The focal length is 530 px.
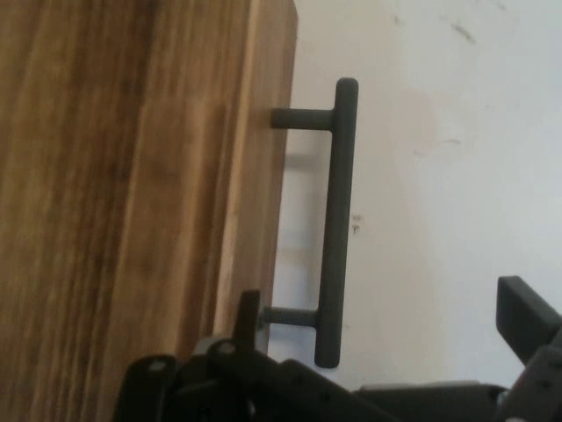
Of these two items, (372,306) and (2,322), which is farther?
(372,306)

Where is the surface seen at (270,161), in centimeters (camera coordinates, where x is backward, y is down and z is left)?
(-35.3, -3.3, 0.7)

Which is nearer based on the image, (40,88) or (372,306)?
(40,88)

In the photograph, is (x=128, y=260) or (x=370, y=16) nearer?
(x=128, y=260)

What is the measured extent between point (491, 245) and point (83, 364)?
26.6 cm

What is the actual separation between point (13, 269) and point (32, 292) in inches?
0.68

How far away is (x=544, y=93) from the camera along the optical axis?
37.8 cm

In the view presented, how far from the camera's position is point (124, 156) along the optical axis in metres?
0.28

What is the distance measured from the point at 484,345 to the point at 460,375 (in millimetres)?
25

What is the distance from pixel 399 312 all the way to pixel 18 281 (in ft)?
0.79

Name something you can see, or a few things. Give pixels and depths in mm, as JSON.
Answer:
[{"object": "handle", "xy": [335, 220], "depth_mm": 329}]

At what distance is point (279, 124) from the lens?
0.34m

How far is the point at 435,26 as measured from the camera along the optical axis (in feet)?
1.32

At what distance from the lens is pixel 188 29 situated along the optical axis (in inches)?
11.45

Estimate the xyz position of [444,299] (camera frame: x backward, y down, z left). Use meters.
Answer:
(-0.365, 0.061, -0.111)

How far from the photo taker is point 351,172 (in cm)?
33.4

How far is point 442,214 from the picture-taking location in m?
0.38

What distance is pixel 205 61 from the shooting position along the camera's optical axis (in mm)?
285
